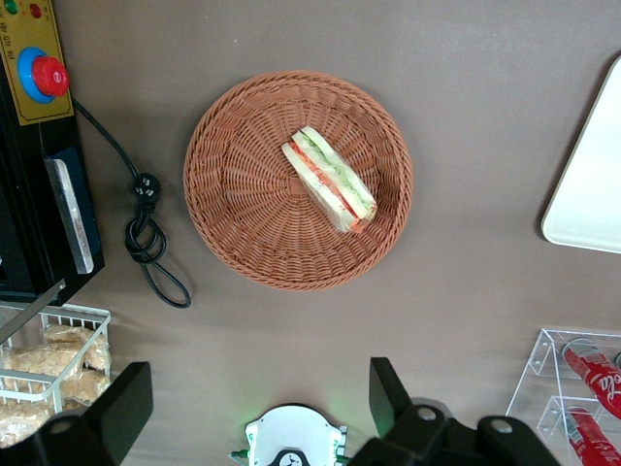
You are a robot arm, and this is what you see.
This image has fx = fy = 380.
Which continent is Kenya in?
Kenya is in Africa.
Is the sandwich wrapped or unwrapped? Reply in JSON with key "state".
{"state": "wrapped"}
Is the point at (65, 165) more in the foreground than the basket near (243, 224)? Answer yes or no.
yes
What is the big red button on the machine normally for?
It is normally used to stop the machine quickly in an emergency.
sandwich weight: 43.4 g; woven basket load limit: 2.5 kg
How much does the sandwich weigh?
43.4 g
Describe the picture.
A wrapped sandwich lies in a round woven basket on a grey surface, with a black machine and its cable, a white wire basket of packaged food, a clear rack of red bottles and dark gripper parts around it.
